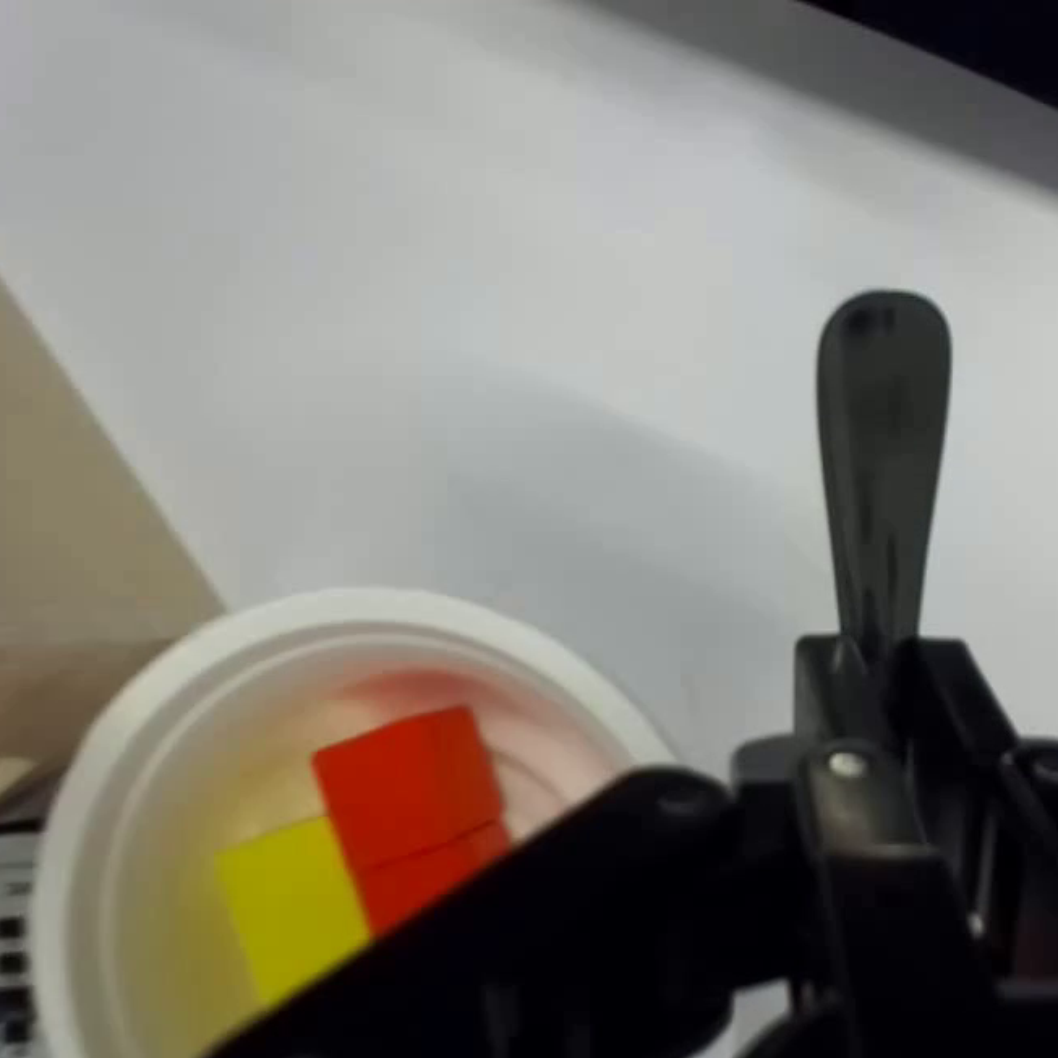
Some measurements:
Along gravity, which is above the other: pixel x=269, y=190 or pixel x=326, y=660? pixel x=326, y=660
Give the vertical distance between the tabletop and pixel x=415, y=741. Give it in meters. 0.029
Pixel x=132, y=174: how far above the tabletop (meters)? 0.000
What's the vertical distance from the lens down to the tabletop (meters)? 0.297
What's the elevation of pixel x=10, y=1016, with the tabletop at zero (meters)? 0.022
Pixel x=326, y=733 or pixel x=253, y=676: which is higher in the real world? pixel x=253, y=676
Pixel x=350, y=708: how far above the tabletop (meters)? 0.021
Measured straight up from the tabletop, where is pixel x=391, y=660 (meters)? 0.026
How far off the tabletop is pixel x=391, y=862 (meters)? 0.035
